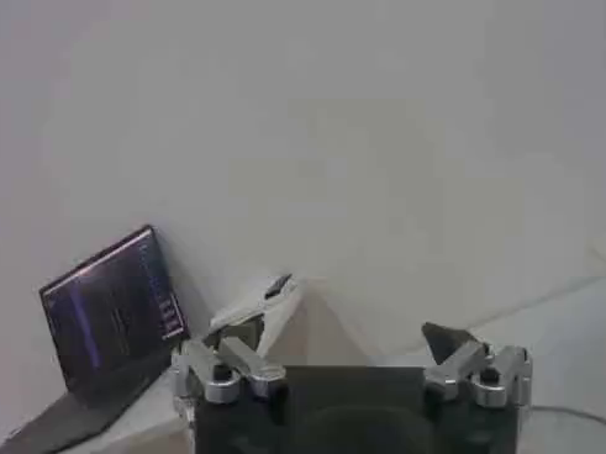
Where along the depth axis is the surface at (38, 238), counting from the camera (mm)? Just the number.
Answer:
952
How far does the surface at (154, 110) lie from the point of view of this shot (mm)? Just the number.
Answer:
801
distance camera the surface at (37, 262)
(Unit: mm) Just the number.
Answer:
971
Give me the range from the camera to the surface at (69, 27). (Unit: mm) Just the number.
Answer:
806
which one closer to camera, the surface at (543, 52) or the surface at (289, 327)?
Answer:
surface at (543, 52)
What is the depth value of the surface at (72, 328) (mm)? Just the number.
Answer:
926
